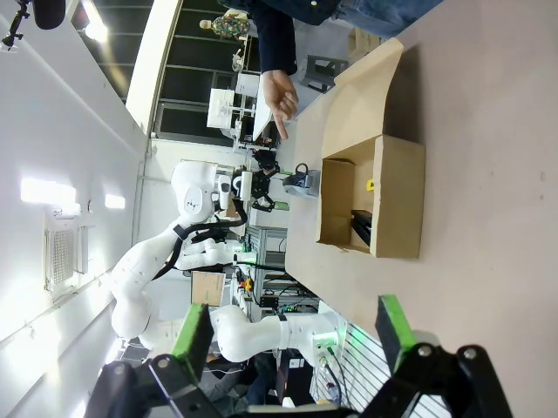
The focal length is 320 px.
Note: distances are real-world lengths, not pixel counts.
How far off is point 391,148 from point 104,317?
4.533m

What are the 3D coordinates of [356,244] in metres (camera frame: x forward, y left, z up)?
(0.666, -0.167, -0.062)

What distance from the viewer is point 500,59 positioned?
0.295 m

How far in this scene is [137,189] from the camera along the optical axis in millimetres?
5748

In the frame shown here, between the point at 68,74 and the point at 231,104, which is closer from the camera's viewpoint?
the point at 68,74

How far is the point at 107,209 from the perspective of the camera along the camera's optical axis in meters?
4.024

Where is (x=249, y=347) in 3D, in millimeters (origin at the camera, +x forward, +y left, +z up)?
(871, 87, -391)

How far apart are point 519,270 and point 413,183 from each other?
0.721 ft

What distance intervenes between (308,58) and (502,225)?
301.2cm

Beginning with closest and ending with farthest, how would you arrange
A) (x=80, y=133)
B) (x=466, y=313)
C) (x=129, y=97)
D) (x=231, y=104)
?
(x=466, y=313)
(x=80, y=133)
(x=231, y=104)
(x=129, y=97)

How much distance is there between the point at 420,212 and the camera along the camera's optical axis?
0.457 metres

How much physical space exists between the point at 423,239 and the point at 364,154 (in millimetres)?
217

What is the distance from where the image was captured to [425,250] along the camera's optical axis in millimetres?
443

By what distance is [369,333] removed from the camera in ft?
1.869

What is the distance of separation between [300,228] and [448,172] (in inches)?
26.82

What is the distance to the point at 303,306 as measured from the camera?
2.491 meters

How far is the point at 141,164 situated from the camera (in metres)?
5.768

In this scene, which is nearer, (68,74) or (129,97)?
(68,74)

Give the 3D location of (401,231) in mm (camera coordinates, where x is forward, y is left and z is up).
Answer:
(449, -184, -23)

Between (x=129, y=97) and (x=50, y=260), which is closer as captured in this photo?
(x=50, y=260)

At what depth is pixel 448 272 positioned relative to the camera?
0.387 m

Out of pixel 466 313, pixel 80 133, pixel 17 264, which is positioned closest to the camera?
pixel 466 313

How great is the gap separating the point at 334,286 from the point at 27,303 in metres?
2.481
